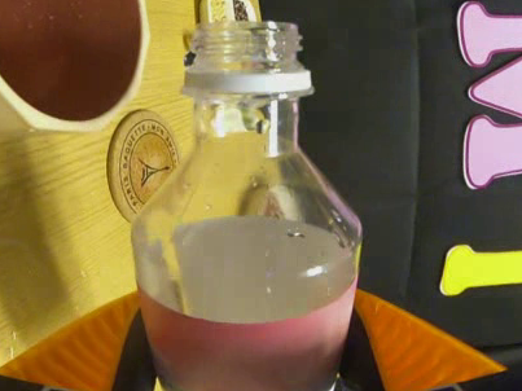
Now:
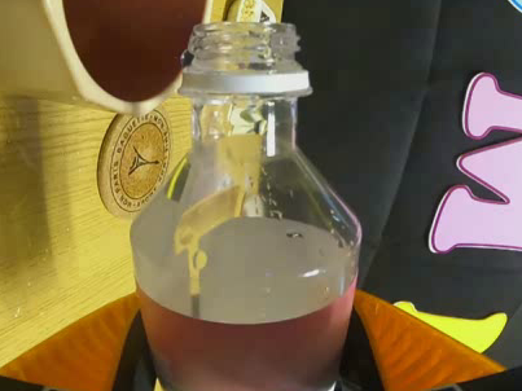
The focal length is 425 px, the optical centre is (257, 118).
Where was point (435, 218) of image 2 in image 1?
[464, 153]
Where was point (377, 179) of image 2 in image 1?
[396, 128]
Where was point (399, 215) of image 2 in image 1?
[428, 159]
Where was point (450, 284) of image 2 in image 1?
[500, 216]
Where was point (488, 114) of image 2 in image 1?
[485, 40]
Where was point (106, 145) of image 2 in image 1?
[112, 163]
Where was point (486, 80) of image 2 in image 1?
[473, 8]
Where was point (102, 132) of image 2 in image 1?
[105, 153]
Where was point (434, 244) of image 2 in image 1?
[471, 180]
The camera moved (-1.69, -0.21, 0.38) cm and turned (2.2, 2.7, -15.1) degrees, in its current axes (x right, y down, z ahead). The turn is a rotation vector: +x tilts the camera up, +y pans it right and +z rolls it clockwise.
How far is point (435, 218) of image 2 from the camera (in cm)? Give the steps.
Match in image 1: (464, 153)
Lens distortion: too large to triangulate
Depth by eye ~ 64.8 cm
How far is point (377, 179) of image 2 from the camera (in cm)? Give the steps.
Match in image 1: (396, 128)
Lens distortion: too large to triangulate
Depth by eye ~ 66.3 cm
